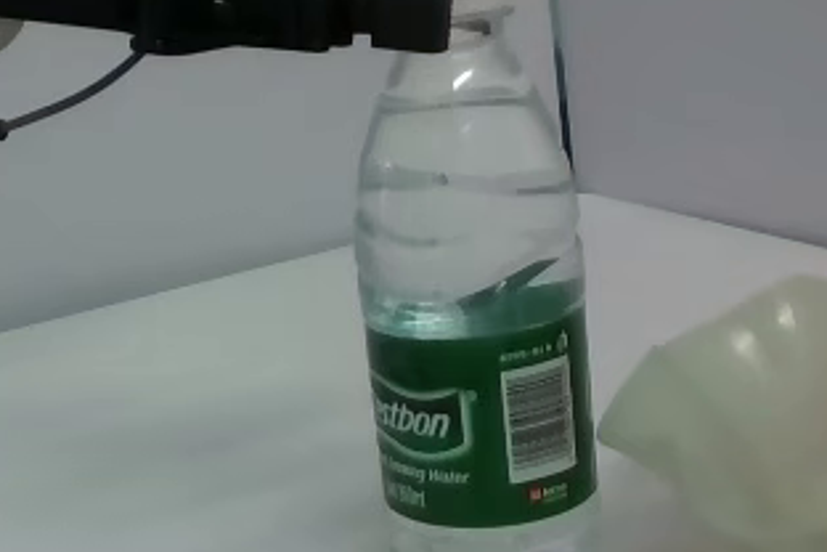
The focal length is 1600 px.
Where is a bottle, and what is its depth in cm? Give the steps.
Pixel: (470, 248)
Opposite edges: (361, 296), (580, 273)
Size in pixels = sqrt((580 - 361)^2 + (296 - 273)^2) = 220 px
True size: about 5.6 cm
Distance from the camera = focal length * true size / size in pixels = 1600 * 5.6 / 220 = 40.7 cm
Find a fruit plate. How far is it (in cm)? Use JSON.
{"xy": [780, 412], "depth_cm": 48.5}
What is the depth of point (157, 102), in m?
0.857
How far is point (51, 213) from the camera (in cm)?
86.0
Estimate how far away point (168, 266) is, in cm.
88.7
